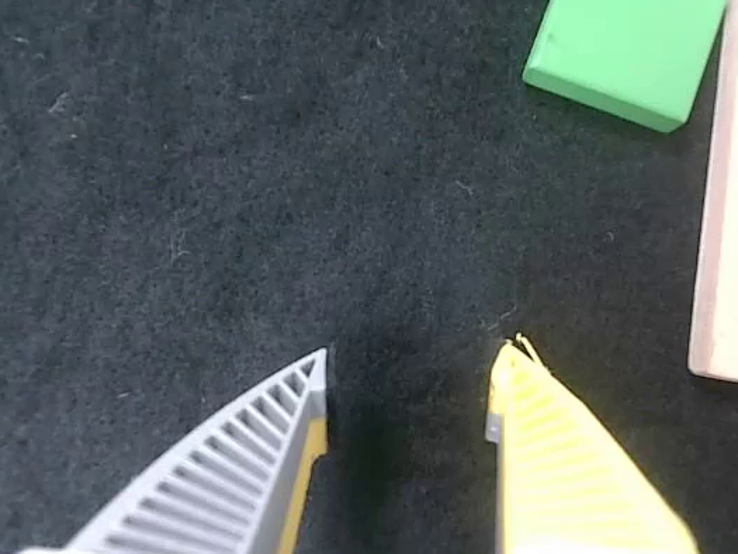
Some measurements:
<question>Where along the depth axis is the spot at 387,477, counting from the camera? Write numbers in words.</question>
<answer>five inches</answer>
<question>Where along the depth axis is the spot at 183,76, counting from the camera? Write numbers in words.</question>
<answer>six inches</answer>
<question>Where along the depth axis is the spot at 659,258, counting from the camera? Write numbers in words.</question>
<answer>five inches</answer>
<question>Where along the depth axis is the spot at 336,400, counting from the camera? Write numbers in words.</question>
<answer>five inches</answer>
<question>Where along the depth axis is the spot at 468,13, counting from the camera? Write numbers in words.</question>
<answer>six inches</answer>
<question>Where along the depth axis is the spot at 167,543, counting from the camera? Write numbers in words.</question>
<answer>three inches</answer>
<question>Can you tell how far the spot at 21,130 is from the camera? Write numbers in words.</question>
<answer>six inches</answer>
